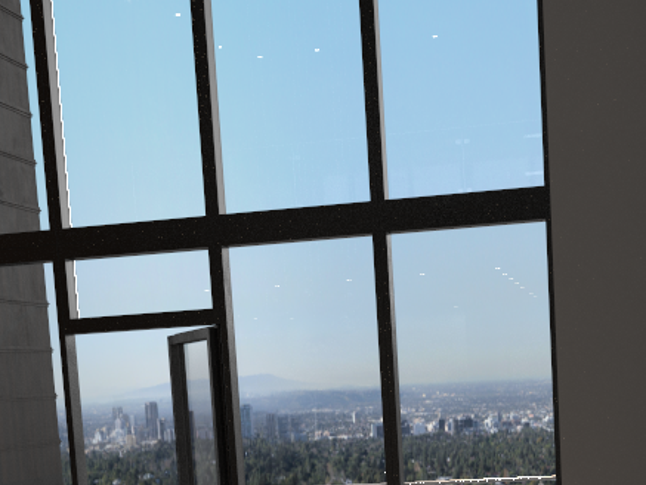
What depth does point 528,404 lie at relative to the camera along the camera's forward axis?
254 inches

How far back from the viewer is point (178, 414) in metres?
7.52

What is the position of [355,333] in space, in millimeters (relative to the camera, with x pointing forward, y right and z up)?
(6697, 165, -457)

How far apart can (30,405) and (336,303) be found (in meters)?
1.78

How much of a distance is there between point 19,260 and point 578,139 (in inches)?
116

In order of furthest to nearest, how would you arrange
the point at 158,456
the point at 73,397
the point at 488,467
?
1. the point at 158,456
2. the point at 73,397
3. the point at 488,467

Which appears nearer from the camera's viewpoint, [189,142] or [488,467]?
[488,467]

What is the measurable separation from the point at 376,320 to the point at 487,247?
0.66 metres

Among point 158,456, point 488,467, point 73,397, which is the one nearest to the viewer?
point 488,467

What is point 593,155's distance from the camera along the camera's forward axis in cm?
624

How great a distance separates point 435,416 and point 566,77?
1.72 meters

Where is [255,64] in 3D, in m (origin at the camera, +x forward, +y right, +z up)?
(6.94, -0.34, 0.87)

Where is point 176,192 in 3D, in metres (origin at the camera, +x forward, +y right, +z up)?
(6.98, -0.76, 0.24)

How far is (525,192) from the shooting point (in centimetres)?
646

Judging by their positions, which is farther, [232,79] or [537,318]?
[232,79]

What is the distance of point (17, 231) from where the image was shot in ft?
23.5

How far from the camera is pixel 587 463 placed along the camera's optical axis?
6.11 meters

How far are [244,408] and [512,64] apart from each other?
2165 mm

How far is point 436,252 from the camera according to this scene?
6639mm

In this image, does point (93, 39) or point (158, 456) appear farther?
point (158, 456)

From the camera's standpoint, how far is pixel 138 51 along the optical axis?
23.3 ft

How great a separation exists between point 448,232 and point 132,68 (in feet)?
6.09

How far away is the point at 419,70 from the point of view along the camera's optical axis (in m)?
6.74
